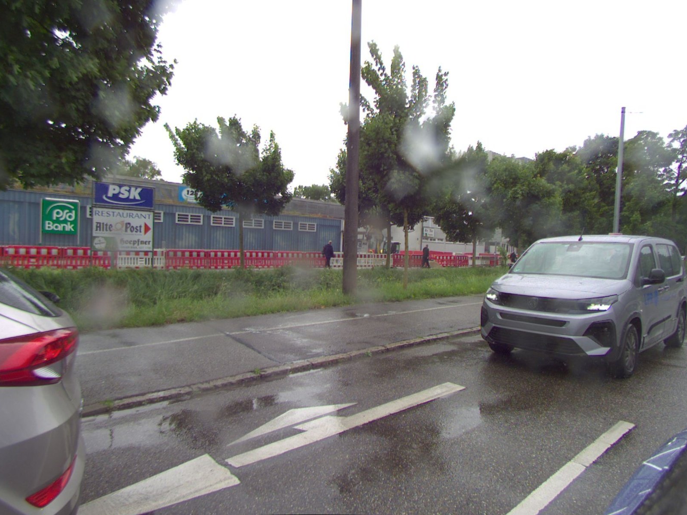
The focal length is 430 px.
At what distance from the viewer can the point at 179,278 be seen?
15.0 m

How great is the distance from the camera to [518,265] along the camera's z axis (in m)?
6.94

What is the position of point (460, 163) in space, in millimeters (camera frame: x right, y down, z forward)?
(8003, -6228, 29977)

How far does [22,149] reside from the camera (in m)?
6.21

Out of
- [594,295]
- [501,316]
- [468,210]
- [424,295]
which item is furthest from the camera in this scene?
[468,210]

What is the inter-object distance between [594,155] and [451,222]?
30.9m

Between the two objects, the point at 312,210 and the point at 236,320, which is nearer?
the point at 236,320

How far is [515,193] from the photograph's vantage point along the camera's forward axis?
1801 cm

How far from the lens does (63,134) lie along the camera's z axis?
6.92m

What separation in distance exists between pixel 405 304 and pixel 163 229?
25.1 metres

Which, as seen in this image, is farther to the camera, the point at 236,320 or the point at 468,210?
the point at 468,210

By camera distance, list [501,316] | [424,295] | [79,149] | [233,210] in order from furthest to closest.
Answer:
[233,210] > [424,295] > [79,149] > [501,316]

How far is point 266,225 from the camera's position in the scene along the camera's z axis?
3726cm

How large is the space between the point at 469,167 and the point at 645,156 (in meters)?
20.0

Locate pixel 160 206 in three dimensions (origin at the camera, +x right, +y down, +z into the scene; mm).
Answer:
(-13500, -3621, 30564)

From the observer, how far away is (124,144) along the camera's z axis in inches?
308

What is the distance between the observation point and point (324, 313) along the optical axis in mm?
9320

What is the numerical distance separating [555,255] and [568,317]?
2.82 metres

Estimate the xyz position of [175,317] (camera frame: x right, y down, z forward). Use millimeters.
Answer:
(-3182, 1103, 7878)

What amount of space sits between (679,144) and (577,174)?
8892 mm

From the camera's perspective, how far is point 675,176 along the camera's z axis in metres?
42.9

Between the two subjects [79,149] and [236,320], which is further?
[236,320]

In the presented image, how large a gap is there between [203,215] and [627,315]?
3147 centimetres
